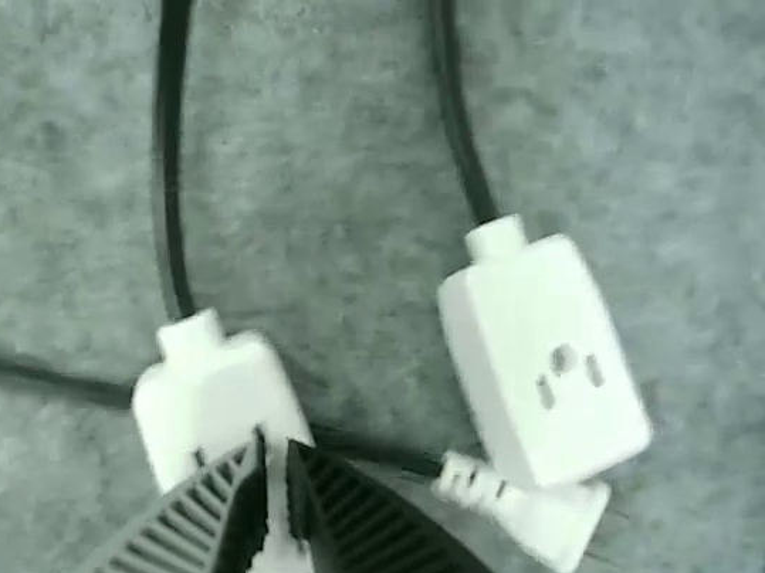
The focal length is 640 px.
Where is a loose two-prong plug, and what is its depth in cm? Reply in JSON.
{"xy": [531, 508], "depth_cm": 14.8}
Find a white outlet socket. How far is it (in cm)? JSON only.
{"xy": [217, 409], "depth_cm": 12.7}
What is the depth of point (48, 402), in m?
0.133
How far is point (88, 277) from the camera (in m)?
0.132
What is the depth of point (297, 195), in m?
0.140
